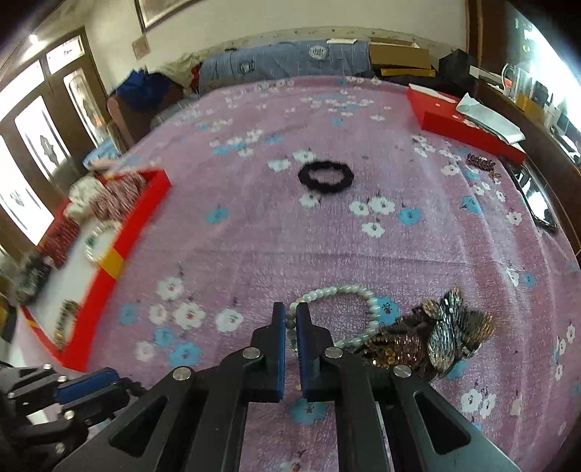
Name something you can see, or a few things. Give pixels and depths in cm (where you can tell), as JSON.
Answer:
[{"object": "sequined butterfly clip", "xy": [436, 338], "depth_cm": 8.2}, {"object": "red box", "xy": [461, 120]}, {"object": "pale green bead bracelet", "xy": [349, 291]}, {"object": "plain black scrunchie", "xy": [326, 175], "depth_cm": 22.9}]

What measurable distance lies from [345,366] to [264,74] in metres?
1.794

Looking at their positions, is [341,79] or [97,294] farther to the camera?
[341,79]

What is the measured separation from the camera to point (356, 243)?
0.577 ft

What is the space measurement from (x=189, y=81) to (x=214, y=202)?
206.5cm

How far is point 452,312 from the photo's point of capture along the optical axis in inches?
3.64

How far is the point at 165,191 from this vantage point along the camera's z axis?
0.256 m

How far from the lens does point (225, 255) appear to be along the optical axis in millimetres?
187

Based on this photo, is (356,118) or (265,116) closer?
(356,118)

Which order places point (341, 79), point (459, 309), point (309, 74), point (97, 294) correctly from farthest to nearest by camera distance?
1. point (309, 74)
2. point (341, 79)
3. point (97, 294)
4. point (459, 309)

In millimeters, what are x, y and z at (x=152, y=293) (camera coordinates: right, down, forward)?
(-121, 38, 173)

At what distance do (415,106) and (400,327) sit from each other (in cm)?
44.5

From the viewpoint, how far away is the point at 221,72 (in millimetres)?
1337

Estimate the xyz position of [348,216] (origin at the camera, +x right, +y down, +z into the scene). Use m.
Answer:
(0.056, -0.031, 0.194)

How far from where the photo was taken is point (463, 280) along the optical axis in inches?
5.55

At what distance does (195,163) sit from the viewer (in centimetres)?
28.9

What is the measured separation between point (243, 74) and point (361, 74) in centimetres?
88.1

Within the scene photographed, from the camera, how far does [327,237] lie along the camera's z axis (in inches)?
7.21
